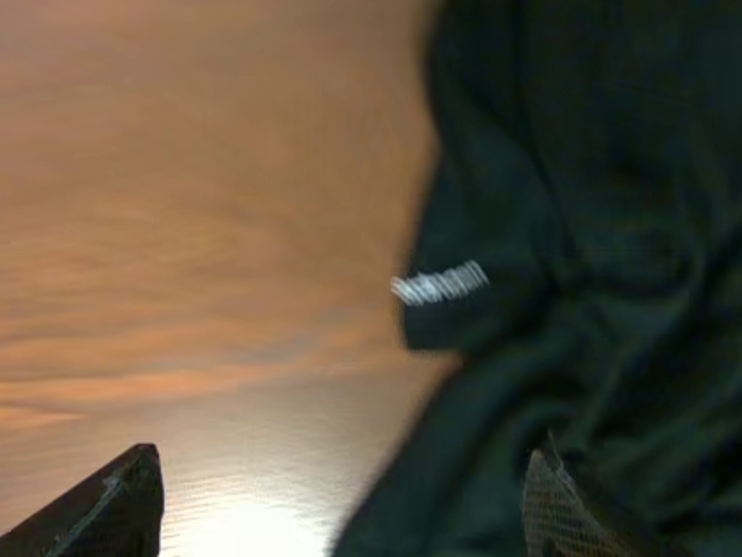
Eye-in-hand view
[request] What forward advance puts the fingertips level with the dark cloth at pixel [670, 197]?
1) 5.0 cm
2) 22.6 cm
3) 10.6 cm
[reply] 2) 22.6 cm
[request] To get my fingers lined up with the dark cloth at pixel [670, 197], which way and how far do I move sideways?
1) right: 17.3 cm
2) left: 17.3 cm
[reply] 1) right: 17.3 cm
